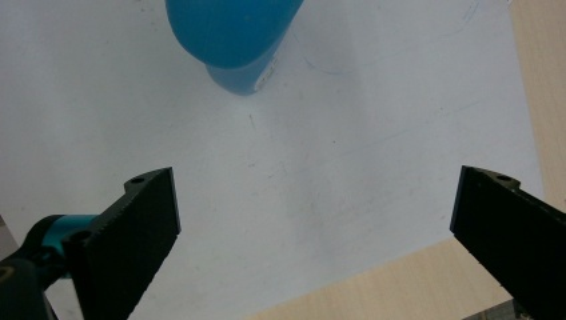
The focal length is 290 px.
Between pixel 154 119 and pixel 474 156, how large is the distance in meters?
0.311

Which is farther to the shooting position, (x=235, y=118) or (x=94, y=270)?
(x=235, y=118)

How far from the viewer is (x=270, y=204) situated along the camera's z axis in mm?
278

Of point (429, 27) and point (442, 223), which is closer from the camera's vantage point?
point (429, 27)

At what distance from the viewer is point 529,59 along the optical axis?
11.10 inches

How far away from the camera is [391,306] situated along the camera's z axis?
11.98 inches

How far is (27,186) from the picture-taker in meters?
0.256

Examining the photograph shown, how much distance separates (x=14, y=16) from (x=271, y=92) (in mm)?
219

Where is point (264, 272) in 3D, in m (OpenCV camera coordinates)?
(-0.017, 0.112, 0.286)

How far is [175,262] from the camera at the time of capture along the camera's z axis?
0.276m

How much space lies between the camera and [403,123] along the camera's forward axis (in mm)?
279

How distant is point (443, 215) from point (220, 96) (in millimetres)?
250

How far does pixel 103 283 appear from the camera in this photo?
63 millimetres

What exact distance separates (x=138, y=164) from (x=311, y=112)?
16.5 cm

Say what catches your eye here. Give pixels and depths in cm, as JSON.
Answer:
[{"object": "bottle", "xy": [234, 40], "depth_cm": 10.9}]

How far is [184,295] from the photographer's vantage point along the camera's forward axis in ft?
0.925

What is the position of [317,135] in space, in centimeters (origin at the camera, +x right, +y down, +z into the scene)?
(3.2, -2.3, 27.3)
